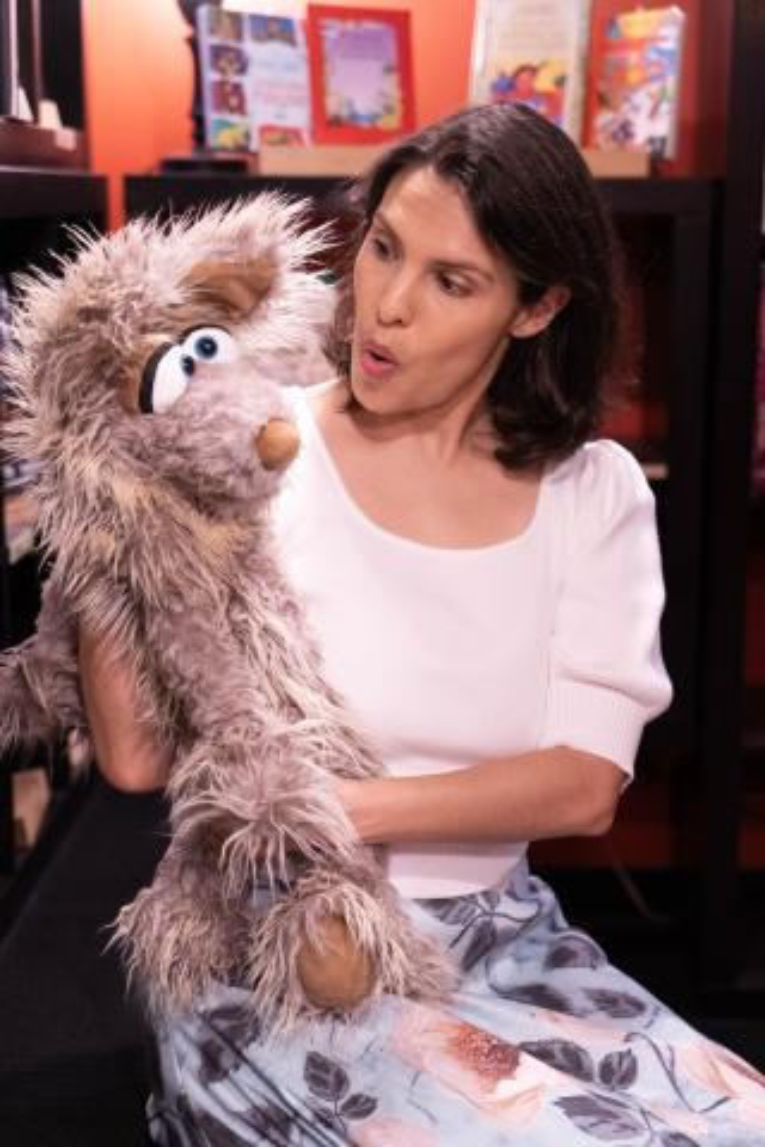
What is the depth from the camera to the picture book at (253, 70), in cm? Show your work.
Edges: (246, 9), (246, 152)
Actual size parallel to the image plane ≈ 21.9 cm
Size in pixels = 152 - 9 = 143 px
Focal length ≈ 1630 px
Distance from the camera = focal length × actual size / size in pixels = 1630 × 21.9 / 143 = 249.6 cm
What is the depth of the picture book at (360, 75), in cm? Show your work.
Edges: (360, 7), (360, 144)
Actual size parallel to the image plane ≈ 21.2 cm
Size in pixels = 144 - 7 = 137 px
Distance from the camera = focal length × actual size / size in pixels = 1630 × 21.2 / 137 = 252.2 cm
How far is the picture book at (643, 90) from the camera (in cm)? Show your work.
Edges: (650, 0), (635, 151)
Actual size parallel to the image plane ≈ 23.3 cm
Size in pixels = √((650 - 635)² + (151 - 0)²) = 152 px
Distance from the camera = focal length × actual size / size in pixels = 1630 × 23.3 / 152 = 249.9 cm
